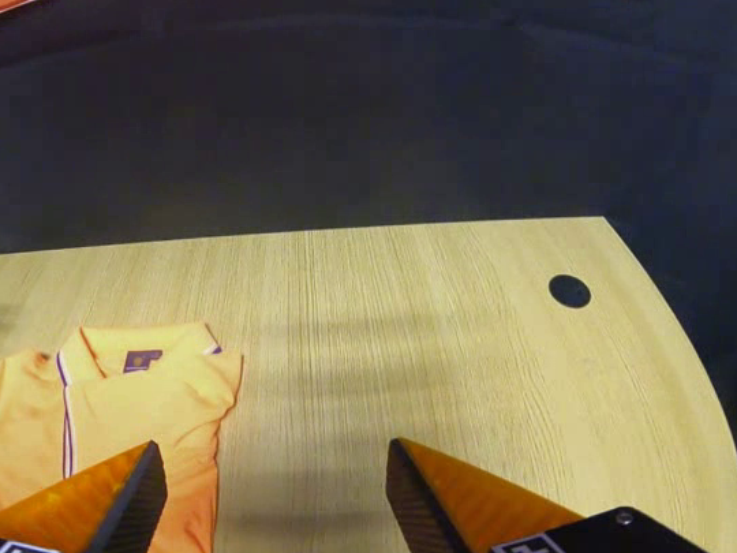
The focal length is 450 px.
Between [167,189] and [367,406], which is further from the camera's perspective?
[167,189]

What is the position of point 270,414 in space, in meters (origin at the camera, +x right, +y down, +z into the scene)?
(-0.081, 0.138, 0.359)

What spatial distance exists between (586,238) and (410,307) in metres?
0.298

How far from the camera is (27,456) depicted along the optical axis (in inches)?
11.02

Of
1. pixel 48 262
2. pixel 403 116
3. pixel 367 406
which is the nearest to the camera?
pixel 367 406

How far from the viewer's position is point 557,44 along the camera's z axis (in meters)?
0.350

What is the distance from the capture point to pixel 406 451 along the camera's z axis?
0.140 meters

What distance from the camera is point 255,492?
0.301 m

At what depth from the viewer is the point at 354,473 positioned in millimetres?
320

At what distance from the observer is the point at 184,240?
54.0cm

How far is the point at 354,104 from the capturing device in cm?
40.4

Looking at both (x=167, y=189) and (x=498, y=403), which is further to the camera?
(x=167, y=189)

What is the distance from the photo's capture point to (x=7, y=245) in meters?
0.495

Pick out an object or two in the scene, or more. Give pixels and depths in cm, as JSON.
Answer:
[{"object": "table", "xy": [452, 355], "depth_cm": 41.3}, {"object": "shirt", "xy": [133, 403], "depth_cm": 34.6}]

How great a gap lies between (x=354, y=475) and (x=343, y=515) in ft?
0.127

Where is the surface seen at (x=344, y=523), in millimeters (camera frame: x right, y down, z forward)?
(-6, 213, 286)

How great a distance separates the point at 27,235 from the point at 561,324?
2.338 feet

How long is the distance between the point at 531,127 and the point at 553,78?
0.073 m
